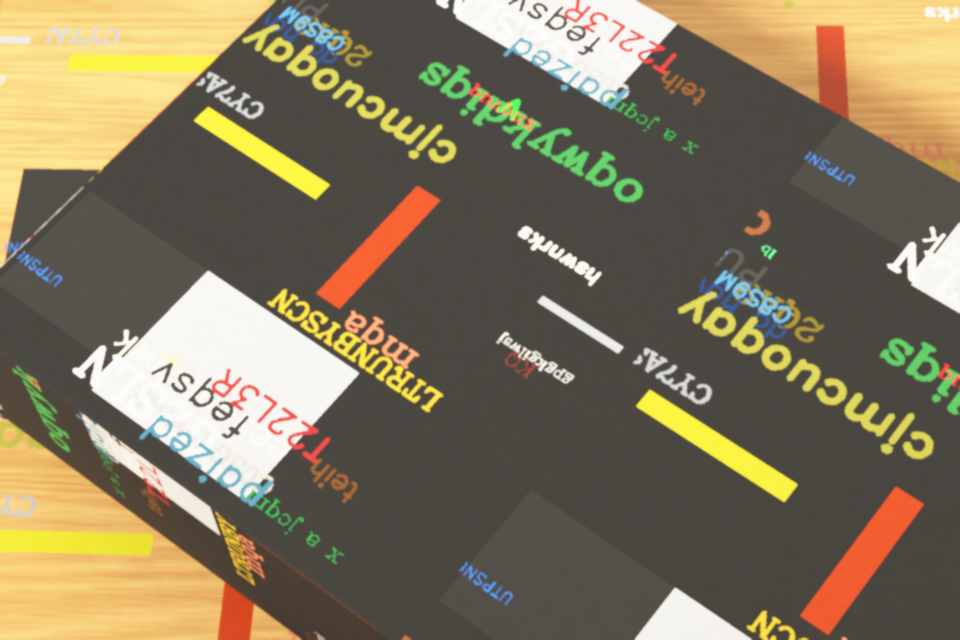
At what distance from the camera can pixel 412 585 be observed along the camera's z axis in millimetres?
489

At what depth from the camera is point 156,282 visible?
53.7 cm

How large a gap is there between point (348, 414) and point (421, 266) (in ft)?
0.156

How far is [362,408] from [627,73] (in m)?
0.127

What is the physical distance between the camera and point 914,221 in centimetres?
53.6

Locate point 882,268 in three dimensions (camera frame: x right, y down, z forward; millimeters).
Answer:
(106, -14, 529)

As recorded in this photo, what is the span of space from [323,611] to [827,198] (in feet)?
0.569

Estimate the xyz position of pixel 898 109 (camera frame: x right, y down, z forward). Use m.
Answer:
(0.130, -0.065, 0.626)

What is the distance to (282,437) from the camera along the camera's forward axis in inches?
20.13

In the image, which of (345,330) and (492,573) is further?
(345,330)

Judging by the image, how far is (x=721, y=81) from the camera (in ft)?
1.846

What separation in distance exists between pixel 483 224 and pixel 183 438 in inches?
3.90

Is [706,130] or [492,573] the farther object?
[706,130]

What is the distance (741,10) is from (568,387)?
18.8cm

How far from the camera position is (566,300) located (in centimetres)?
52.8

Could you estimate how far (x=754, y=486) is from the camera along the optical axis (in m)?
0.499

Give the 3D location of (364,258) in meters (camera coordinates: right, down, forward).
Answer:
(-0.031, -0.016, 0.538)

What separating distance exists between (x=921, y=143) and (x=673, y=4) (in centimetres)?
9.3

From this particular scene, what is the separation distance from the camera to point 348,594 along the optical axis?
48.9 centimetres

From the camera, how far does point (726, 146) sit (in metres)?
0.551
